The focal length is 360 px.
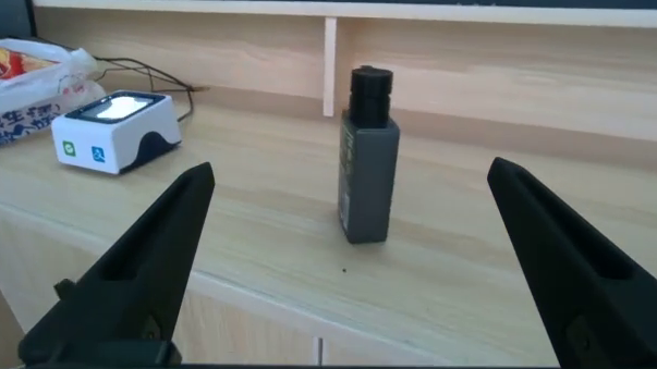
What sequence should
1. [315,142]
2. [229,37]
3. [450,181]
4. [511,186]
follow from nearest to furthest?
[511,186] < [450,181] < [315,142] < [229,37]

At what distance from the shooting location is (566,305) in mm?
81

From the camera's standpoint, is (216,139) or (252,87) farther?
(252,87)

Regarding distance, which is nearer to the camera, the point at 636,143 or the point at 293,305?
the point at 293,305

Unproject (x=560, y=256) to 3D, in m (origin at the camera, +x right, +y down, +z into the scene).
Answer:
(0.055, 0.017, 0.083)

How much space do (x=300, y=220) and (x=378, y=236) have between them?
0.079 m

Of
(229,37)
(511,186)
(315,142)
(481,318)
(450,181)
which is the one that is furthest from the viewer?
(229,37)

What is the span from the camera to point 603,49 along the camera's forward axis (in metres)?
0.522

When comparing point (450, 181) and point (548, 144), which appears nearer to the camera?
point (450, 181)

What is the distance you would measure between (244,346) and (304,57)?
532 millimetres

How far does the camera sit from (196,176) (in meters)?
0.109

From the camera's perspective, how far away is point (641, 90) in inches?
20.69

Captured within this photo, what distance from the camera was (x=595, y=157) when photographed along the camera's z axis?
1.591 ft

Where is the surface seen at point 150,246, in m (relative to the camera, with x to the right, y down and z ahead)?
(-0.043, 0.015, 0.085)

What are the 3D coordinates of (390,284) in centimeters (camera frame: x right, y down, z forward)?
(4.7, 7.6, 26.9)

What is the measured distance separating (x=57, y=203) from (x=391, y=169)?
34.2 centimetres

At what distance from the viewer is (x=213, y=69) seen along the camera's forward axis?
77.8 centimetres

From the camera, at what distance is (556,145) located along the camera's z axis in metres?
0.517

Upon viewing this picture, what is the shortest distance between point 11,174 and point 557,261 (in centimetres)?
54.6

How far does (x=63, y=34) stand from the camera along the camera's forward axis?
0.917m

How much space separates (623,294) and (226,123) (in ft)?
1.877

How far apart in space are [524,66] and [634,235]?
1.091ft

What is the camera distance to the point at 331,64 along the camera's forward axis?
1.953 feet
